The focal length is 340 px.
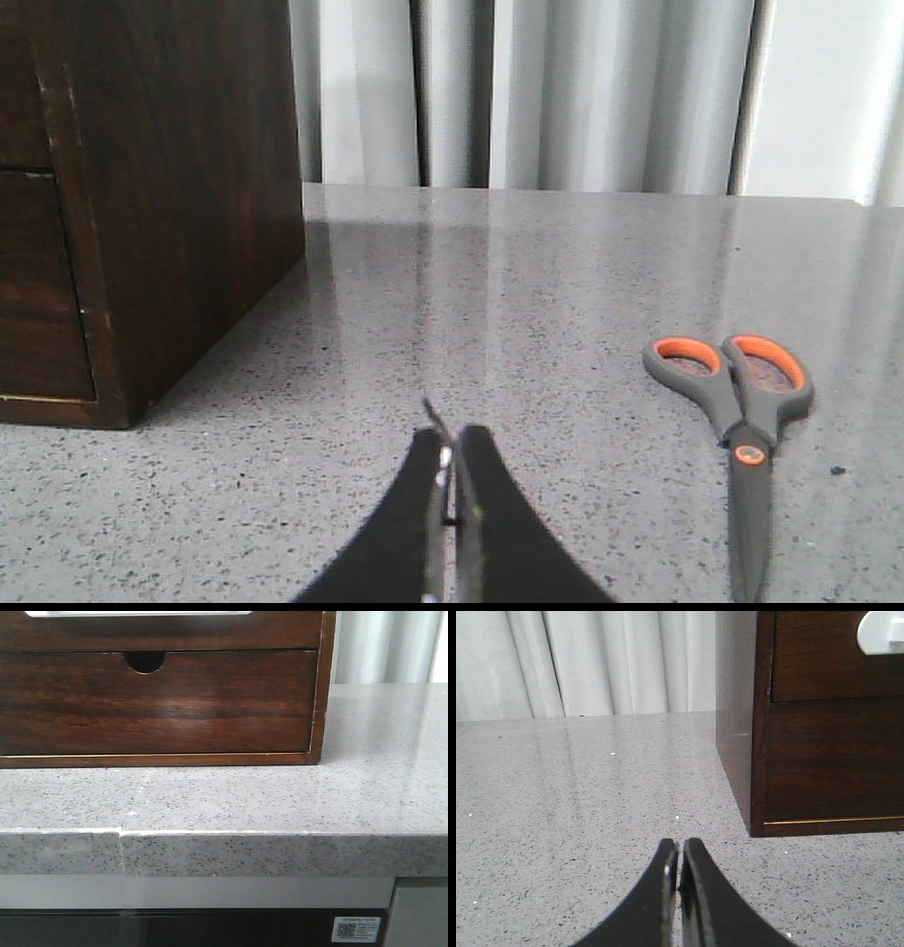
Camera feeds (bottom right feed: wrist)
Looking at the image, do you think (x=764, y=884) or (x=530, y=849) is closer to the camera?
(x=764, y=884)

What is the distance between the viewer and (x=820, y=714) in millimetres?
259

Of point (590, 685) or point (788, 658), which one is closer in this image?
point (788, 658)

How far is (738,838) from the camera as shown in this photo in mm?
298

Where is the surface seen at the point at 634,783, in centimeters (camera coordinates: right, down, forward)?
(-5.6, 2.3, 41.9)

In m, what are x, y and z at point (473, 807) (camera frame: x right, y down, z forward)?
(-0.226, 0.047, 0.381)

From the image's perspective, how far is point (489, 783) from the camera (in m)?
0.441

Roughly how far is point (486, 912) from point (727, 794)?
0.794ft

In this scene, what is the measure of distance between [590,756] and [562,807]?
16.2 centimetres

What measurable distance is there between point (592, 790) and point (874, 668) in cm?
30.4

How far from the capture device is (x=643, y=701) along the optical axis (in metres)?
0.750

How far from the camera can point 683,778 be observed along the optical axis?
42.7 centimetres

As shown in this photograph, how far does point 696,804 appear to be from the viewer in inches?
14.24

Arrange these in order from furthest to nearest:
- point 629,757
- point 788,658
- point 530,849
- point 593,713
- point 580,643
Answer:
point 593,713 > point 580,643 > point 629,757 > point 530,849 > point 788,658

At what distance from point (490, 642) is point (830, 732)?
70.4 cm

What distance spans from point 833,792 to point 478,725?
2.349ft

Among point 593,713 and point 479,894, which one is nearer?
point 479,894

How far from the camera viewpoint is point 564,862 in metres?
0.281

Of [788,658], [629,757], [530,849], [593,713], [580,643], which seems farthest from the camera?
[593,713]

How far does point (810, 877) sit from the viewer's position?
0.250 meters

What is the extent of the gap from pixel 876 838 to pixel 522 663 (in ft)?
2.326

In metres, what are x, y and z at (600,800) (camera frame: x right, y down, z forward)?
(-0.088, 0.039, 0.381)

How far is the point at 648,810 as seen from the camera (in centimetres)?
35.4
